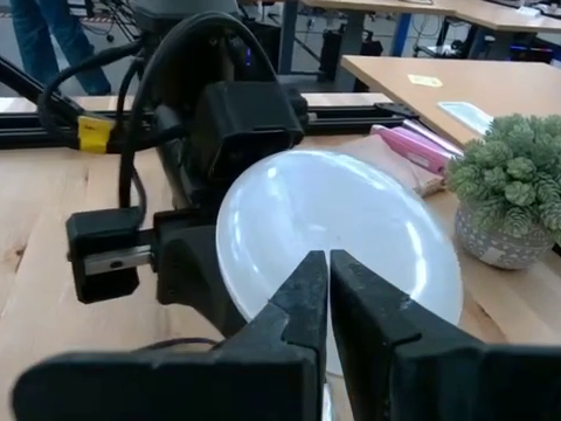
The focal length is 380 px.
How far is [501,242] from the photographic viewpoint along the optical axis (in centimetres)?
33.7

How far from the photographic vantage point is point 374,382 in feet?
0.231

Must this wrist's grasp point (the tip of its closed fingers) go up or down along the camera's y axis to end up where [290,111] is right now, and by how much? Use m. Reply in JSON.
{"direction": "up", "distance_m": 0.067}

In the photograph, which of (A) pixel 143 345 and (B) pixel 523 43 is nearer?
(A) pixel 143 345

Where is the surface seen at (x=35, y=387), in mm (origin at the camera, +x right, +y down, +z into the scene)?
(-23, 17, 36)

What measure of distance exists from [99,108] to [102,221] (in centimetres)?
44.0

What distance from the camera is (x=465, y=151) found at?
0.359 meters

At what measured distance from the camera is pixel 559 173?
1.029 feet

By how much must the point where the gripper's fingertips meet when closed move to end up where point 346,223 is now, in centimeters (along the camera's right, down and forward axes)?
(1.2, -1.4, 3.4)

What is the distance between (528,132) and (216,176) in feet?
0.918

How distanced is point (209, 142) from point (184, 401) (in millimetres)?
152

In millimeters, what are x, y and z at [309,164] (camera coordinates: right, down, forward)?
(12, -19, 156)

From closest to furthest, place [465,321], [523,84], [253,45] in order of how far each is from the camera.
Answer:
[253,45], [465,321], [523,84]

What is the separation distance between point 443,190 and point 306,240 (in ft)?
1.324

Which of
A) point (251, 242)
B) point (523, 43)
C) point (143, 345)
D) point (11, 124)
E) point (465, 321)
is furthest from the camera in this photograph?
point (523, 43)

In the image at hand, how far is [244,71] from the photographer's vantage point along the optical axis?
218 millimetres

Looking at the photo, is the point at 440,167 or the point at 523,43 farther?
the point at 523,43

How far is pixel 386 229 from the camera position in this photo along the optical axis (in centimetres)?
14.4

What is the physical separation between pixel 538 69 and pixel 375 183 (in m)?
1.241

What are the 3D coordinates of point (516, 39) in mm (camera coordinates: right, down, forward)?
(1454, -1057, 2314)

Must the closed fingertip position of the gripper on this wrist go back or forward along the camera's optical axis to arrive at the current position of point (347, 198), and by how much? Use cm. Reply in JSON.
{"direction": "forward", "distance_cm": 4.1}

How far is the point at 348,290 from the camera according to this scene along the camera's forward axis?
0.084m

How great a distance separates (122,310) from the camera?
299 mm

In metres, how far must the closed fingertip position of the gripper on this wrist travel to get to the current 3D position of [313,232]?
0.031

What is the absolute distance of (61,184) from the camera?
42.2 cm

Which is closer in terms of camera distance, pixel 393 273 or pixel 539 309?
pixel 393 273

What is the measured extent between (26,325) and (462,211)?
0.380 metres
